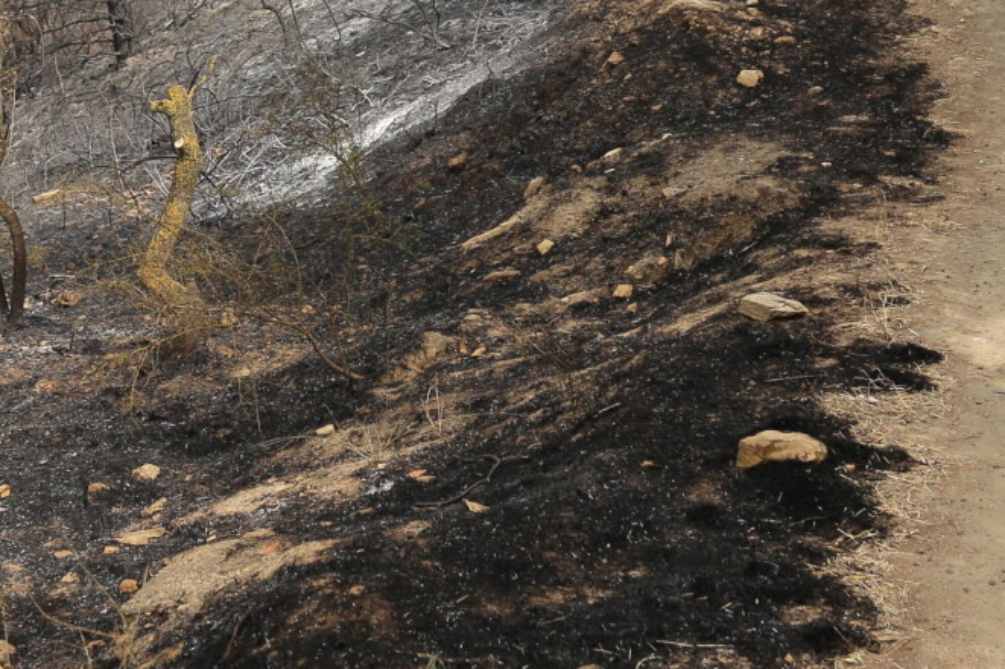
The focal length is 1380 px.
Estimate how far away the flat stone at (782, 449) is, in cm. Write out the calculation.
Edge pixels: (735, 453), (828, 446)
Real size ≈ 26.8 cm
Apparent size = sqrt((828 - 735)^2 + (453 - 446)^2) = 93 px
Depth = focal length * real size / apparent size = 1380 * 26.8 / 93 = 397.7 cm
